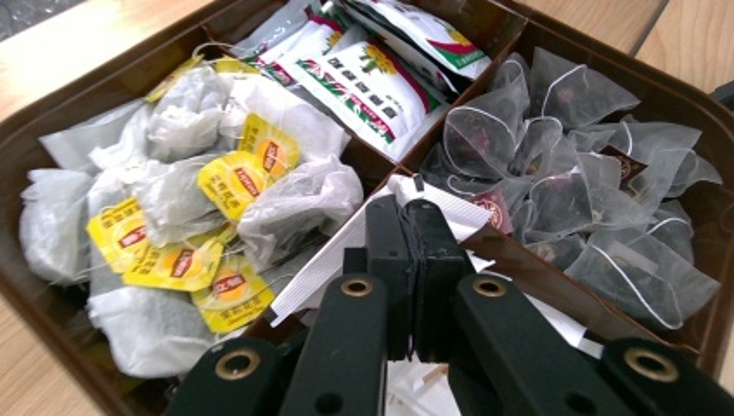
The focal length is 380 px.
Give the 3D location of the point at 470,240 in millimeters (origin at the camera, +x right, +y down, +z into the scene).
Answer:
(44, 14, 161)

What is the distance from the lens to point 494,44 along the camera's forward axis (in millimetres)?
226

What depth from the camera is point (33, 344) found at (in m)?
0.165

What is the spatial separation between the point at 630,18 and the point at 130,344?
0.411 m

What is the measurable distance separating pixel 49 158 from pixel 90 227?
0.037m

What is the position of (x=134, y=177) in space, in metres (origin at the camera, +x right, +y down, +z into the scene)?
(-0.104, -0.014, 0.166)

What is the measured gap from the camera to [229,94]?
17.3 centimetres

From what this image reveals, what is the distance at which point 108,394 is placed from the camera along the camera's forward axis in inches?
4.15

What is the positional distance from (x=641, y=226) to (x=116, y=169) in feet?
0.761

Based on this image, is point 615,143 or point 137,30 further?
point 137,30

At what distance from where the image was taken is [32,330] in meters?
0.111

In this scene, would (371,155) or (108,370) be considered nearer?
(108,370)

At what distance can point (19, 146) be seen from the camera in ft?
0.491

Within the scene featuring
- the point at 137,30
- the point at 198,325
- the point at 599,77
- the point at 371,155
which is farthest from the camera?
the point at 137,30

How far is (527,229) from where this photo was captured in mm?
170

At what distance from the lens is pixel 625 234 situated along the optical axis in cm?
16.0

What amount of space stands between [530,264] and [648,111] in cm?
12.0

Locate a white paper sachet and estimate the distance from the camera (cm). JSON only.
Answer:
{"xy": [459, 215], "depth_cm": 14.1}
